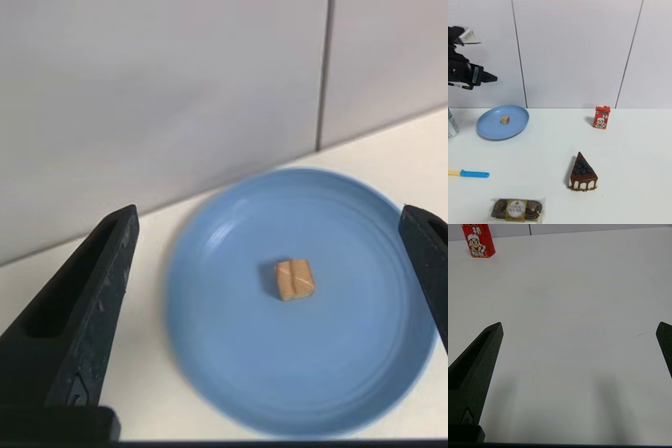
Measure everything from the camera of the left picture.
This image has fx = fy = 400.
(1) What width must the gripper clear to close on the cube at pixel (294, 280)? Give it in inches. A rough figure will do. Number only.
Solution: 1
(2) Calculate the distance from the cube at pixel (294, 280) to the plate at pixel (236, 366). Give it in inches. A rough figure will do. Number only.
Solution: 3
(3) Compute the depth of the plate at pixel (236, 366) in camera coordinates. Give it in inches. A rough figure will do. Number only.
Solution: 12
